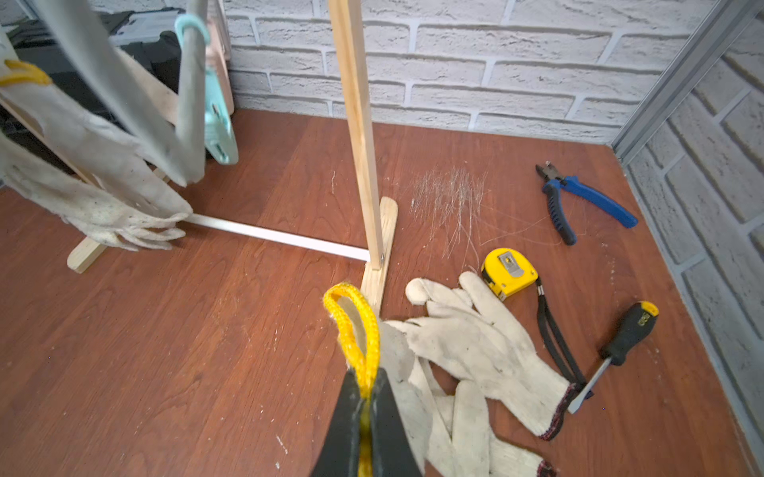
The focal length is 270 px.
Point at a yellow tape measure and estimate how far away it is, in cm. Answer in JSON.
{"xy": [508, 272], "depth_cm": 33.7}
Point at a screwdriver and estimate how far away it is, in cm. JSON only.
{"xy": [620, 347], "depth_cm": 29.5}
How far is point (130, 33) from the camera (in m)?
0.426
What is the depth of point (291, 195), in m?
0.444
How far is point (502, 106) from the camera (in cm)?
52.9
